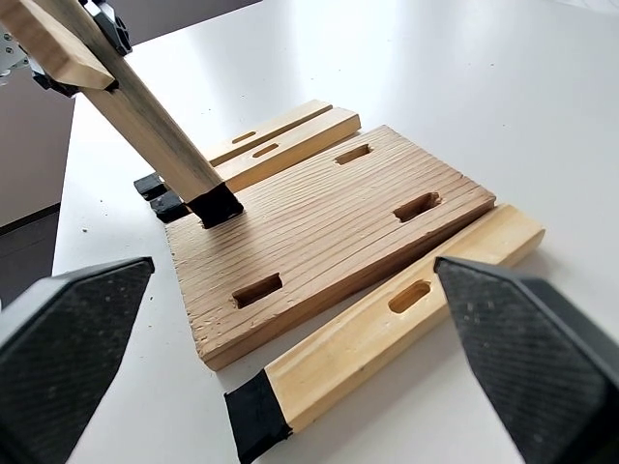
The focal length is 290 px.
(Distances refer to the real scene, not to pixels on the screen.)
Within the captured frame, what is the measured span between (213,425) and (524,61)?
19.30 inches

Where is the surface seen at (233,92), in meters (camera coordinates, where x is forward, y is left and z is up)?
(0.441, 0.108, 0.235)

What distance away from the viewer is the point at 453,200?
21.2 centimetres

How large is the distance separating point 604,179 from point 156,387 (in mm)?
366

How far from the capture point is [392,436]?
0.157 metres

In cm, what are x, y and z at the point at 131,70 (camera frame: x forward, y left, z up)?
(18.9, 11.2, 11.5)

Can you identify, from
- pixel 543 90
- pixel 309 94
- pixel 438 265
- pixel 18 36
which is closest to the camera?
pixel 438 265

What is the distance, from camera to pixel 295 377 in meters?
0.164

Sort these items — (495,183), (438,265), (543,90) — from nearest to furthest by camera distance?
(438,265) → (495,183) → (543,90)

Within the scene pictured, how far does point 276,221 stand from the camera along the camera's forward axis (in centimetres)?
23.2

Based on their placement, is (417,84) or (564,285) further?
(417,84)

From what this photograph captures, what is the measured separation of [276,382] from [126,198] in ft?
0.925

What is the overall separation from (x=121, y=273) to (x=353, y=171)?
20.8 cm

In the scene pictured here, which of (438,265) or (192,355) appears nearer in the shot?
(438,265)

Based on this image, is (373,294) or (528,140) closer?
(373,294)

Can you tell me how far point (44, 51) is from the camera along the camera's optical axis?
133mm

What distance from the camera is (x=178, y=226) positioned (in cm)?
25.1

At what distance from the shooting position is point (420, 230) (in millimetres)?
201

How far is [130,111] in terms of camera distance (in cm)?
19.3

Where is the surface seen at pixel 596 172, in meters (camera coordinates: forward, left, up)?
(0.232, -0.233, 0.061)

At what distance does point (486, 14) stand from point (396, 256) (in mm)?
489

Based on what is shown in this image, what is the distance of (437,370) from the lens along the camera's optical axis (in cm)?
17.1

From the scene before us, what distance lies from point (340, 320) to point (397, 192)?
11.1cm
